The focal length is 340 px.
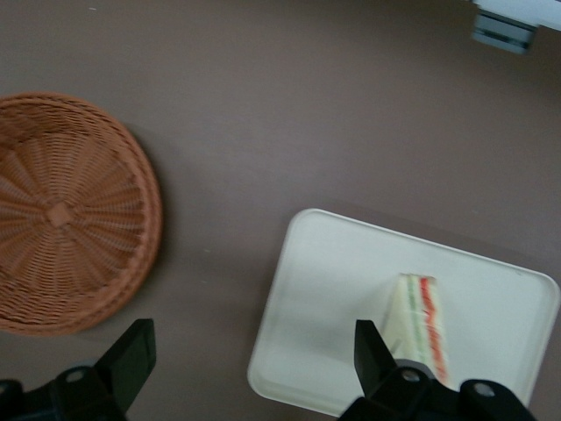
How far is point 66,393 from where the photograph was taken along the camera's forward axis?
96 mm

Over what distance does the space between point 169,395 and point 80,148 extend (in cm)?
35.1

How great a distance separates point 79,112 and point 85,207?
0.121 meters

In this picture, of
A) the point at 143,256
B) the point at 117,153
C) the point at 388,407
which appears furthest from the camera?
the point at 117,153

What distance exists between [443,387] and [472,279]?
40.0cm

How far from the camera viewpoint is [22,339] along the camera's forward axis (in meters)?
0.459

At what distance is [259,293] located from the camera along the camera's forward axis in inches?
17.93

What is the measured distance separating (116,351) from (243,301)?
13.54 inches

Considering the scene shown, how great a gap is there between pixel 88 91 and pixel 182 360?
1.253 feet

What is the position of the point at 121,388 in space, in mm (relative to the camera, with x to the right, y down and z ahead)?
(-56, 60, 117)

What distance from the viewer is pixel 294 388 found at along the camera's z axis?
0.458 meters

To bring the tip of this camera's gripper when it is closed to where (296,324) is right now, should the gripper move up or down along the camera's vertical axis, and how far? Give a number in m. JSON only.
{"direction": "down", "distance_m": 0.094}

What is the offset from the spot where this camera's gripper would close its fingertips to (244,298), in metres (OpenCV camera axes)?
(-0.039, 0.060, 0.292)

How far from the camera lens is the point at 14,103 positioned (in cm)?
39.9

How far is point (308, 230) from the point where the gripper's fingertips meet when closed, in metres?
0.293

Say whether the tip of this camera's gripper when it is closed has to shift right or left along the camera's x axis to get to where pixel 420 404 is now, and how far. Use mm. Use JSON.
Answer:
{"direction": "right", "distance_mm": 50}

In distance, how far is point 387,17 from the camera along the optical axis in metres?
0.443

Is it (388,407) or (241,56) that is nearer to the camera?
(388,407)

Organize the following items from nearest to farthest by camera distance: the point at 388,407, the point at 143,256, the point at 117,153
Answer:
the point at 388,407, the point at 143,256, the point at 117,153

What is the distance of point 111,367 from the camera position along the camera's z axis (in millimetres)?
112

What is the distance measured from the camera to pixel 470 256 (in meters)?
0.450

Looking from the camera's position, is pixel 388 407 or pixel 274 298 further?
pixel 274 298

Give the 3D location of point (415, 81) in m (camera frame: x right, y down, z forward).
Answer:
(0.175, -0.176, 0.445)

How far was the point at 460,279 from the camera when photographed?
0.451 meters

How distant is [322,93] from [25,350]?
1.731 ft

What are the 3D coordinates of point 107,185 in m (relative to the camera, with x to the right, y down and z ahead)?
(-0.230, -0.039, 0.443)

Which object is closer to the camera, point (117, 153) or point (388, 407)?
point (388, 407)
